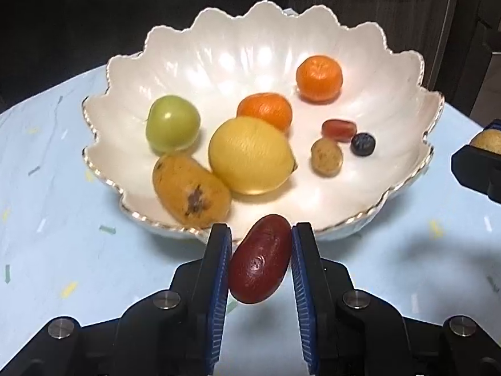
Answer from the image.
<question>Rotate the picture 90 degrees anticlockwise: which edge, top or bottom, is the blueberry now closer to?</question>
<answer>top</answer>
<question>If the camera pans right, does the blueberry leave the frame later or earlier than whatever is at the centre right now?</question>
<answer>later</answer>
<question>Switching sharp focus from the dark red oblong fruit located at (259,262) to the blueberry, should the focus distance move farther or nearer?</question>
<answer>farther</answer>
